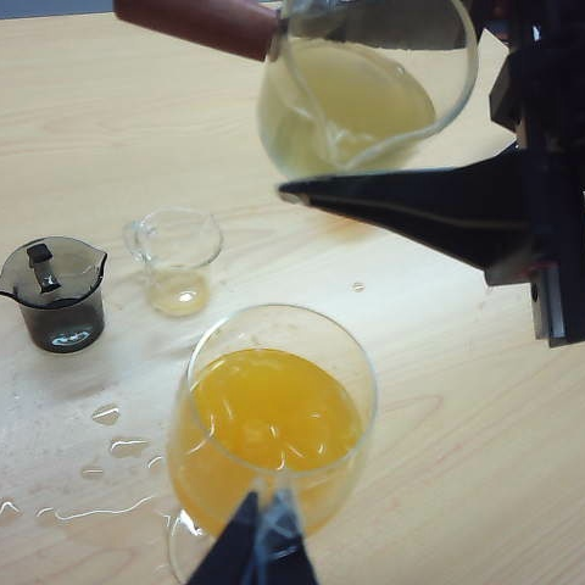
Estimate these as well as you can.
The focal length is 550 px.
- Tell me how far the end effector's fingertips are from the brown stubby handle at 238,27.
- 135mm
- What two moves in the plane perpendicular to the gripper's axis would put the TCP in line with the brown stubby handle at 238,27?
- left: 15mm, then up: 69mm
